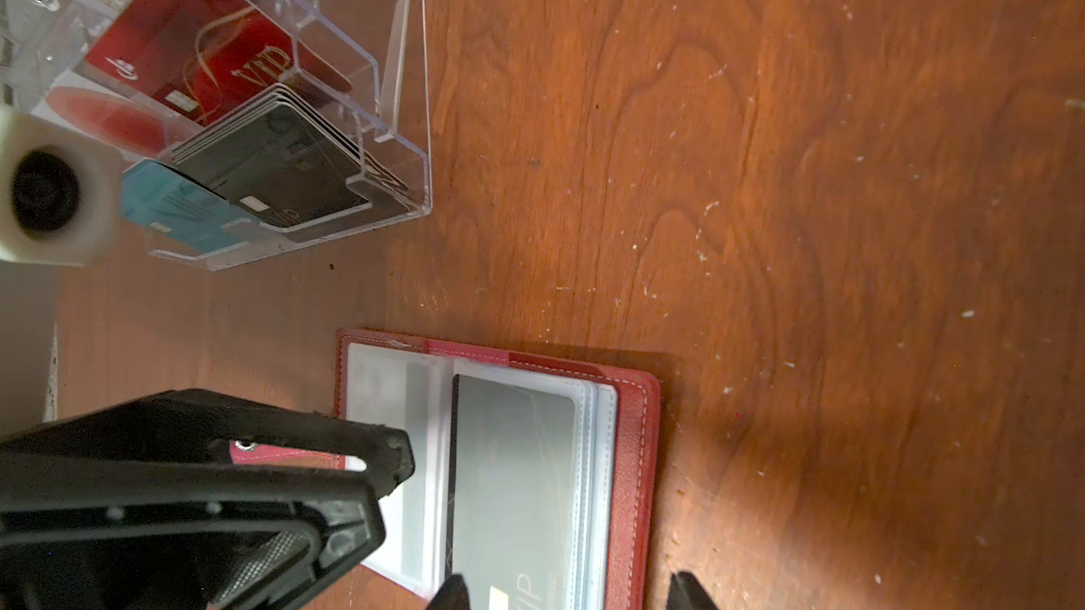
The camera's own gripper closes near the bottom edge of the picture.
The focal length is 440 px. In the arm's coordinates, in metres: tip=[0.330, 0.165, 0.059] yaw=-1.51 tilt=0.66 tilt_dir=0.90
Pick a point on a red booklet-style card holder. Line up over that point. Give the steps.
Red booklet-style card holder: pixel (635, 508)
Going straight down, the gripper lands at: (635, 522)
Offset right in the image ≈ -0.001 m
Offset up in the image ≈ 0.004 m
Image right, in the arm's axes = (cos(yaw), sin(yaw)) = (cos(-1.51), sin(-1.51)) = (0.061, -0.998)
Image up, in the arm's axes = (-sin(yaw), cos(yaw)) = (0.998, 0.061)
Move = offset right × image right + offset up × image up = -0.001 × (0.061, -0.998) + 0.004 × (0.998, 0.061) = (0.004, 0.001) m
New position = tip + move = (0.330, 0.165) + (0.004, 0.001) = (0.334, 0.166) m
Distance to move = √(0.004² + 0.001²) = 0.004 m
Already lined up (within 0.02 m)? 0.004 < 0.02, so yes
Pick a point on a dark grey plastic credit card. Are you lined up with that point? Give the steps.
Dark grey plastic credit card: pixel (513, 508)
Going straight down, the gripper lands at: (635, 522)
Offset right in the image ≈ -0.045 m
Offset up in the image ≈ -0.004 m
Image right, in the arm's axes = (cos(yaw), sin(yaw)) = (cos(-1.51), sin(-1.51)) = (0.061, -0.998)
Image up, in the arm's axes = (-sin(yaw), cos(yaw)) = (0.998, 0.061)
Move = offset right × image right + offset up × image up = -0.045 × (0.061, -0.998) + (-0.004) × (0.998, 0.061) = (-0.007, 0.045) m
New position = tip + move = (0.330, 0.165) + (-0.007, 0.045) = (0.323, 0.210) m
Distance to move = √((-0.007)² + 0.045²) = 0.046 m
Lined up (within 0.02 m)? 0.046 ≥ 0.02, so no
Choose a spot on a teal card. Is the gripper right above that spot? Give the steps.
Teal card: pixel (172, 204)
Going straight down, the gripper lands at: (635, 522)
Offset right in the image ≈ -0.236 m
Offset up in the image ≈ 0.114 m
Image right, in the arm's axes = (cos(yaw), sin(yaw)) = (cos(-1.51), sin(-1.51)) = (0.061, -0.998)
Image up, in the arm's axes = (-sin(yaw), cos(yaw)) = (0.998, 0.061)
Move = offset right × image right + offset up × image up = -0.236 × (0.061, -0.998) + 0.114 × (0.998, 0.061) = (0.099, 0.242) m
New position = tip + move = (0.330, 0.165) + (0.099, 0.242) = (0.429, 0.407) m
Distance to move = √(0.099² + 0.242²) = 0.261 m
Lined up (within 0.02 m)? 0.261 ≥ 0.02, so no
